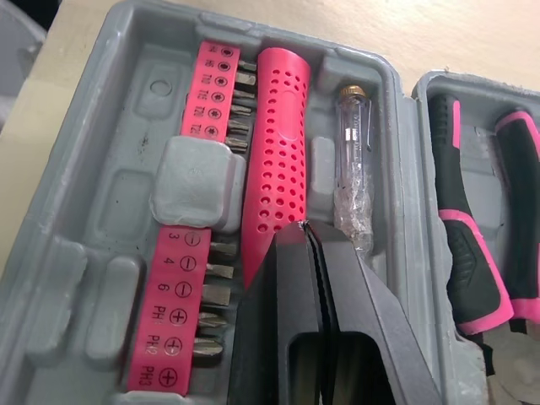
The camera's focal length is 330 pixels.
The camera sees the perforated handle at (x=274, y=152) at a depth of twelve centimetres.
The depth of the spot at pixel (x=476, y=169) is fifteen centimetres.
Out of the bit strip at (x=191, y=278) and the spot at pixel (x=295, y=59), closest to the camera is the bit strip at (x=191, y=278).
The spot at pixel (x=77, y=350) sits nine centimetres from the camera.
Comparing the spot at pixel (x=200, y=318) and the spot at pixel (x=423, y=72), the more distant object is the spot at pixel (x=423, y=72).
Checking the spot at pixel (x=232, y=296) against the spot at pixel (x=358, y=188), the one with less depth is the spot at pixel (x=232, y=296).
